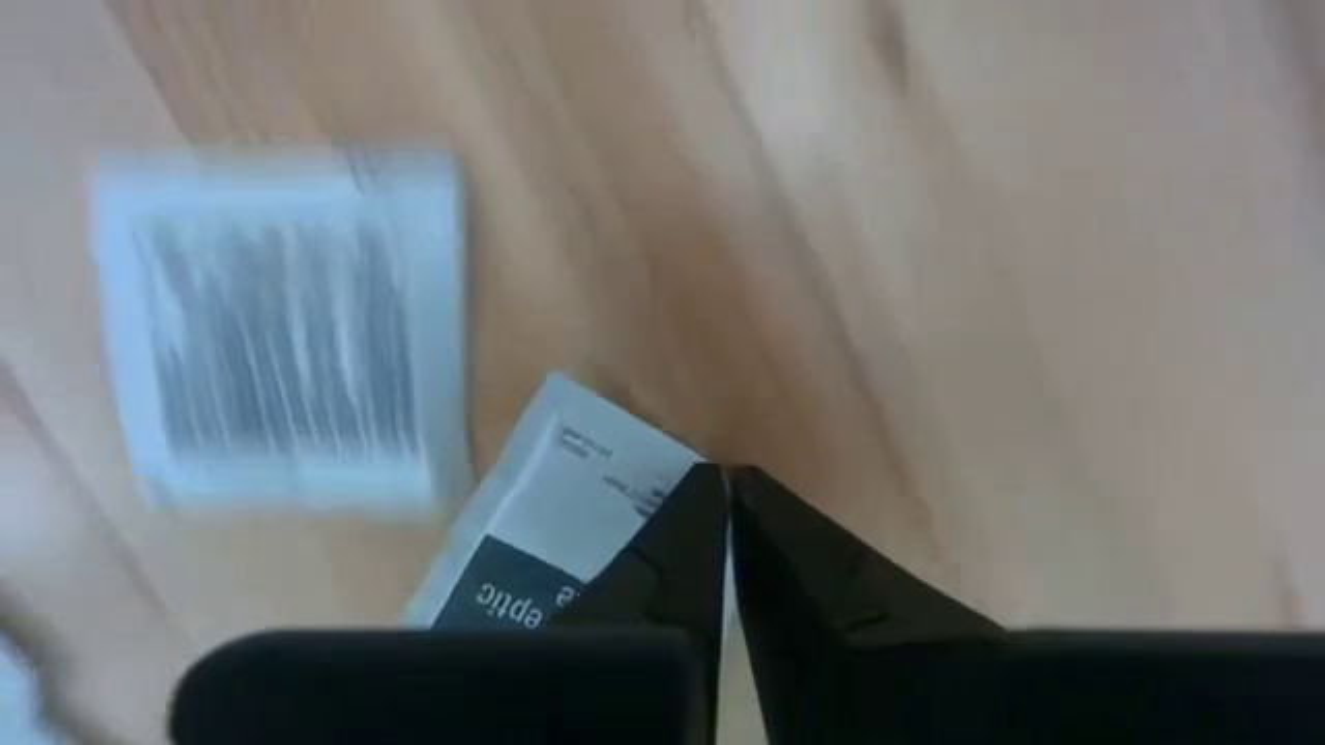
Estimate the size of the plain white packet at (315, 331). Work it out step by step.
True span ≈ 6.0 cm
Endpoints: (106, 338), (464, 327)
Apparent span = √((464 − 106)² + (338 − 327)²) = 358 px
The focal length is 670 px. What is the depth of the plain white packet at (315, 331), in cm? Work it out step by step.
Depth = focal length × true span ÷ apparent span = 670 × 6.0 ÷ 358 = 11.2 cm
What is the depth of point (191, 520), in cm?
11.6
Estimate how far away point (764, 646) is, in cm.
8.3
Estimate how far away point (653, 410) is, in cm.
11.3
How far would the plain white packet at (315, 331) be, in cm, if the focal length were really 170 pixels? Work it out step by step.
Depth = focal length × true span ÷ apparent span = 170 × 6.0 ÷ 358 = 2.8 cm
